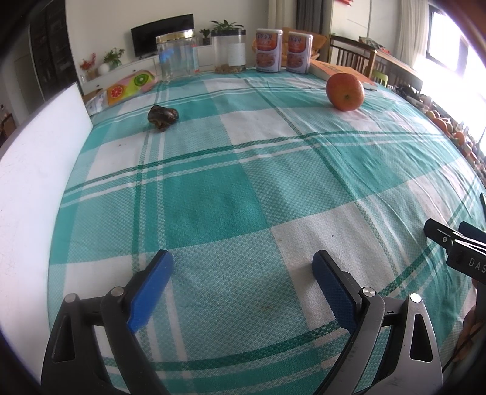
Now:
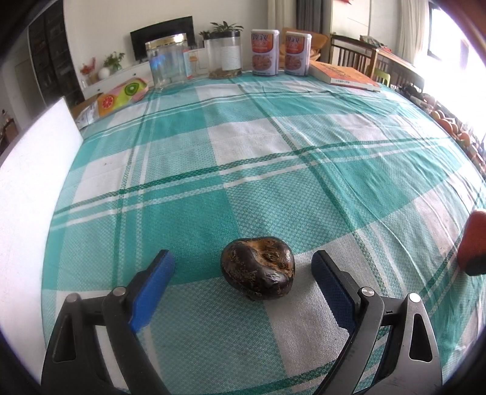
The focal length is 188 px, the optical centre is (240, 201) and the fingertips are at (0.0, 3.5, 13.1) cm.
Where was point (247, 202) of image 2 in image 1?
[262, 173]
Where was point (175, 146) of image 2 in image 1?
[190, 129]
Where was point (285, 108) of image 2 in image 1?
[289, 101]
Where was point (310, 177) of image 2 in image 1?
[315, 156]
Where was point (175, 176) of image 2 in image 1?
[193, 153]
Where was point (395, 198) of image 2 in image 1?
[389, 178]
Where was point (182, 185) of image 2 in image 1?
[200, 160]
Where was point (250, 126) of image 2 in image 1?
[258, 114]
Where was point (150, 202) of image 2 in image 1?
[170, 175]
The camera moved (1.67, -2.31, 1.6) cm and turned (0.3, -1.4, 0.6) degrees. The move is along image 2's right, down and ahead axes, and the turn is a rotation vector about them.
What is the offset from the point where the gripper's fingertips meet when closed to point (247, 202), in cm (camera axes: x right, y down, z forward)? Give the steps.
In image 1: (262, 173)
Lens distortion: small
Without the rotation = (262, 173) rotated by (-0.3, 1.4, -0.6) degrees = (266, 174)
Parallax in y = 174 - 202 = -28 px
Pixels from centre = 174 - 201 = -27 px
Depth = (focal length * move down - pixels from centre * move ahead) / parallax = (188 * (-2.31) - (-27) * 1.6) / (-28) = (-434.28 - (-43.2)) / (-28) = -391.08 / (-28) = 14.0 cm
Right of the camera = (x - centre x) * depth / focal length = (247 - 240) * 14.0 / 188 = 0.5 cm
Down from the camera = (y - centre y) * depth / focal length = (202 - 201) * 14.0 / 188 = 0.1 cm
From the fingertips = (right, down, depth) - fingertips = (0.5, 0.1, 14.0) - (0.0, 3.5, 13.1) = (0.5, -3.4, 0.9) cm
Between the fingers? no
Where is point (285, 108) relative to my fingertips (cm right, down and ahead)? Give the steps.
In image 1: (289, 101)
Lens distortion: too large to triangulate
Estimated depth: about 24.3 cm
Right of the camera: about 6.5 cm
Down from the camera: about -13.5 cm
From the fingertips = (right, down, depth) - fingertips = (6.5, -13.5, 24.3) - (0.0, 3.5, 13.1) = (6.5, -17.0, 11.2) cm
Between the fingers? no
